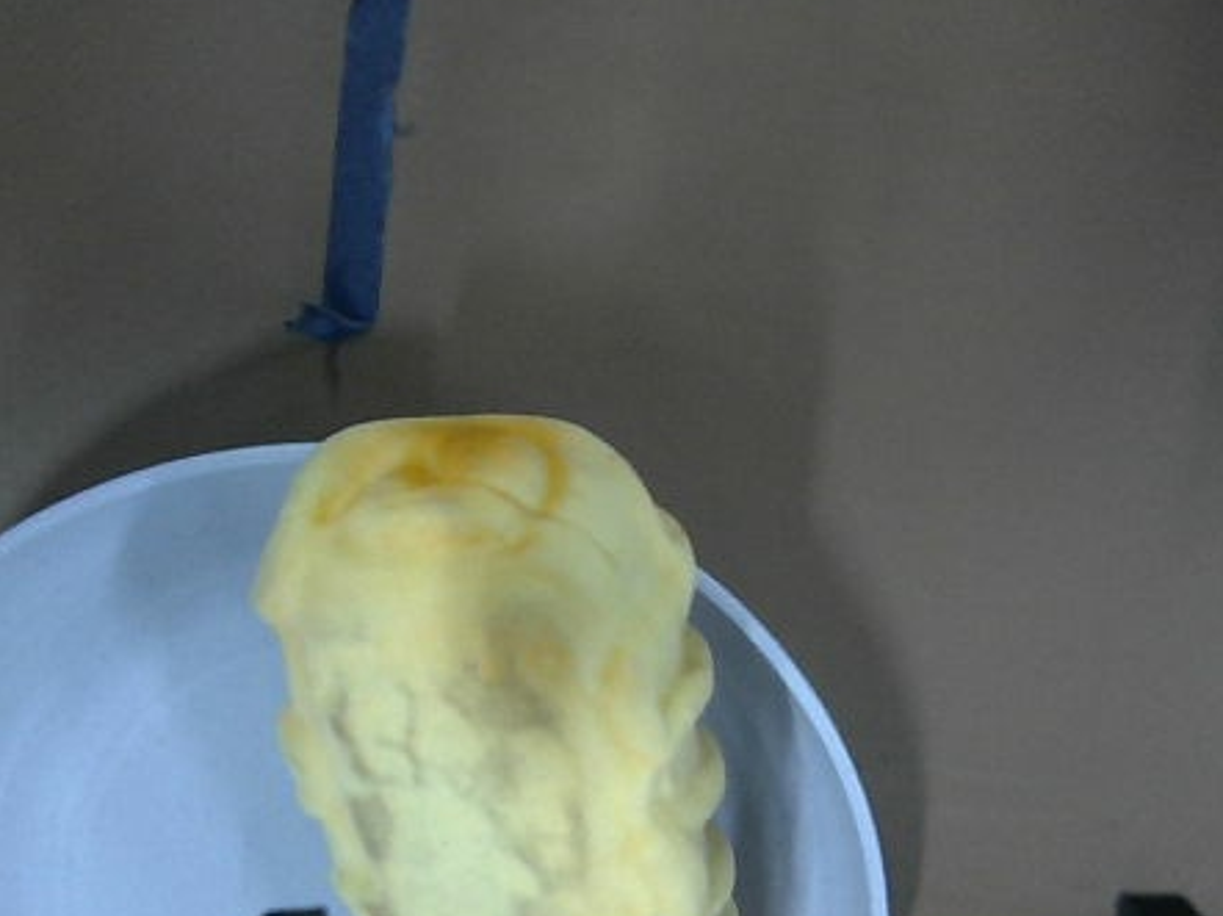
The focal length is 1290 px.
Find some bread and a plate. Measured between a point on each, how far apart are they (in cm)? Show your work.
Bread: at (477, 588), depth ~ 17.5 cm
Plate: at (45, 837), depth ~ 24.8 cm
Gap across the image ~ 10.7 cm
Depth gap = 24.8 - 17.5 = 7.3 cm
Total distance = sqrt(gap across the image**2 + depth gap**2) = sqrt(10.7**2 + 7.3**2) = 13.0 cm
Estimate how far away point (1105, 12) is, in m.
0.224
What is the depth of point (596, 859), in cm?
19.0
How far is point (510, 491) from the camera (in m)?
0.178
